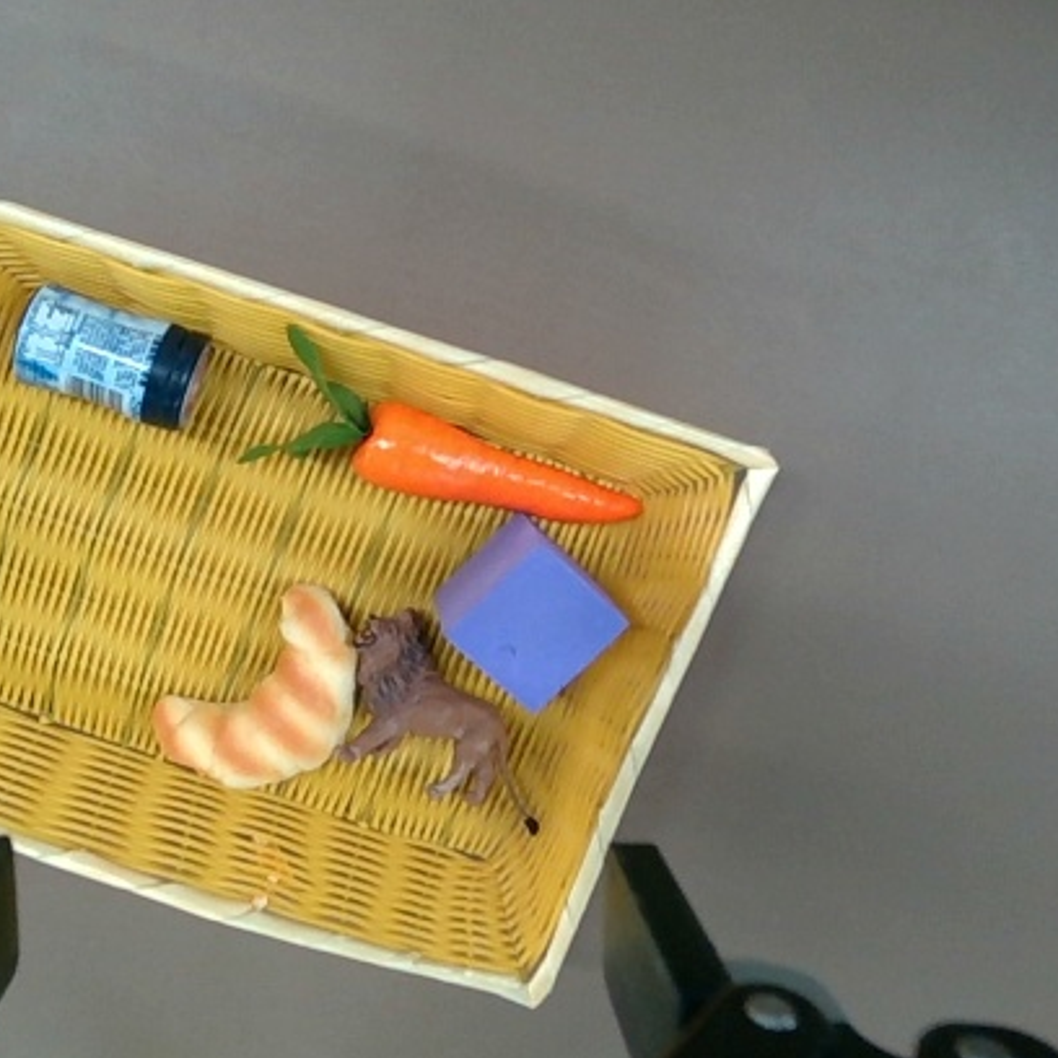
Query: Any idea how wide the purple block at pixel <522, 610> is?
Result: about 75 mm
